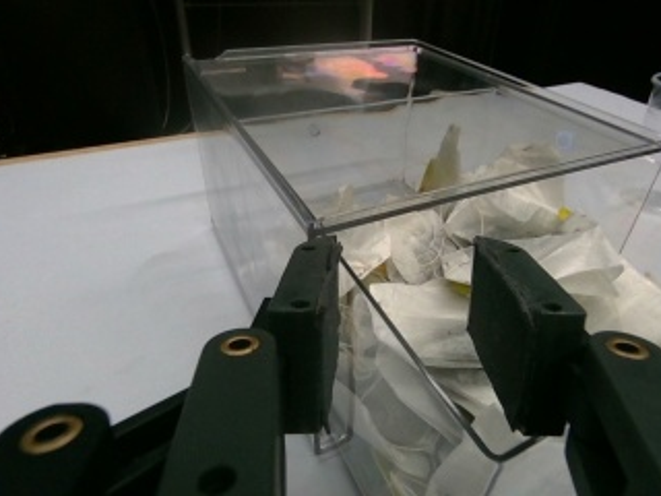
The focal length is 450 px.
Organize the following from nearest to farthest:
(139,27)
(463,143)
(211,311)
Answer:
(211,311), (463,143), (139,27)

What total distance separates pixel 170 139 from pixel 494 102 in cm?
31.0

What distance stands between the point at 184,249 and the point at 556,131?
227mm

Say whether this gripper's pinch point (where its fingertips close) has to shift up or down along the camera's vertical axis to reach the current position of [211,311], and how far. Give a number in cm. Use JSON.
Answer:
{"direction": "down", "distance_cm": 2.7}

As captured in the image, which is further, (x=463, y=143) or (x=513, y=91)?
(x=463, y=143)

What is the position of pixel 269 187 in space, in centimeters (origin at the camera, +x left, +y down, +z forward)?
(1.8, -1.8, 13.6)

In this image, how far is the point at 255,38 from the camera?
1899 mm

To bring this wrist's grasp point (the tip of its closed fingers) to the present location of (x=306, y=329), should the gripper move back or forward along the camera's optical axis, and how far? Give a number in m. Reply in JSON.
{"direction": "back", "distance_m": 0.041}

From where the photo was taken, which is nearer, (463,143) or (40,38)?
(463,143)

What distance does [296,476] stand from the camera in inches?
6.97

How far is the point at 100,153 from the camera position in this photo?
1.338 ft

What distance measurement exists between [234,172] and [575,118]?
156mm

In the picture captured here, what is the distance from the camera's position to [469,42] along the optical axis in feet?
5.691

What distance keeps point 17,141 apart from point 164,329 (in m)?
1.845

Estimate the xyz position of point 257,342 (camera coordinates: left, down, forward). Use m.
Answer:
(0.011, 0.014, 0.068)

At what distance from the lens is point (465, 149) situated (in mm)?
271

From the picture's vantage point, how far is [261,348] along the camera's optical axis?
0.067m

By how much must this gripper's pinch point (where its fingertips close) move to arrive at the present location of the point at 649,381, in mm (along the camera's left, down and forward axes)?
(-25, 10, -56)

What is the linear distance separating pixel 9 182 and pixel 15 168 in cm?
2.6

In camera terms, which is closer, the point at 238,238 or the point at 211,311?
the point at 238,238

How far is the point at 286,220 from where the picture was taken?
0.124 metres

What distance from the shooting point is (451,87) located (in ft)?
0.897

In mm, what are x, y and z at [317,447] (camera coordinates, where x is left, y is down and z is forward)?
(5, 82, 185)

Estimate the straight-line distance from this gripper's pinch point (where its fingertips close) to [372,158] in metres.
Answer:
0.238

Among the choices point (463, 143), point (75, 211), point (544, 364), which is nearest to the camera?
point (544, 364)

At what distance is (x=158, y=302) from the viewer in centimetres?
25.5

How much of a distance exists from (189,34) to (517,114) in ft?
5.965
